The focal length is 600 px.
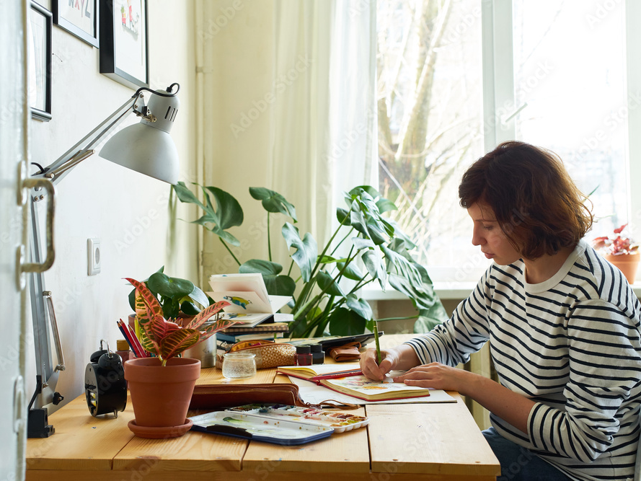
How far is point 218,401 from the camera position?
1136 mm

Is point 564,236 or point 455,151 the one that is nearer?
point 564,236

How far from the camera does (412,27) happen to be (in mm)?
2689

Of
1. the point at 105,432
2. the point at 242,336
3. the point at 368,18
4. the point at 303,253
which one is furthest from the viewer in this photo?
the point at 368,18

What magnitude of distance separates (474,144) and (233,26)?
3.89ft

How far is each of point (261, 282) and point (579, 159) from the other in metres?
1.70

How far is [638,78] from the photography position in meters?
2.65

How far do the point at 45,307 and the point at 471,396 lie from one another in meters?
0.92

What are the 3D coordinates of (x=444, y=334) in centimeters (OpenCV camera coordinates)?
(34, 26, 164)

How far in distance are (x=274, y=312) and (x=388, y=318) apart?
841 millimetres

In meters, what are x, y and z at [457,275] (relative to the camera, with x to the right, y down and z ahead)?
(0.61, 0.16, 2.68)

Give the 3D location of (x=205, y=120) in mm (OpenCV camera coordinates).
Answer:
(-495, -513, 2553)

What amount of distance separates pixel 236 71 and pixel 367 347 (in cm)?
145

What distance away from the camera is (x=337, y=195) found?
2.48m

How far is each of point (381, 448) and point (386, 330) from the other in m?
1.65

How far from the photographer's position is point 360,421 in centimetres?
104

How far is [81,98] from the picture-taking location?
140 centimetres

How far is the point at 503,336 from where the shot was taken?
1.47m

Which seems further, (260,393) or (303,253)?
(303,253)

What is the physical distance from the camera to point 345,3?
246 centimetres

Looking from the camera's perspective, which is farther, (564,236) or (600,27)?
(600,27)

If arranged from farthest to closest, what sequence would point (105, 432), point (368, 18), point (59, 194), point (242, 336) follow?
point (368, 18)
point (242, 336)
point (59, 194)
point (105, 432)

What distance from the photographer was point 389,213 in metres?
2.66
